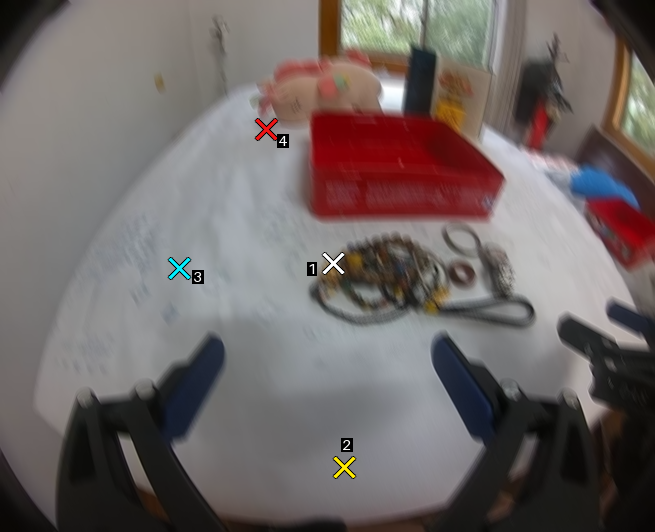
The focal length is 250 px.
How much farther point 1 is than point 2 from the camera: 10.6cm.
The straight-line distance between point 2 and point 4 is 61.6cm.
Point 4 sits 50.9cm from the camera.
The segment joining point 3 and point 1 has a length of 17.4cm.
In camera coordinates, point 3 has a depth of 24.9cm.
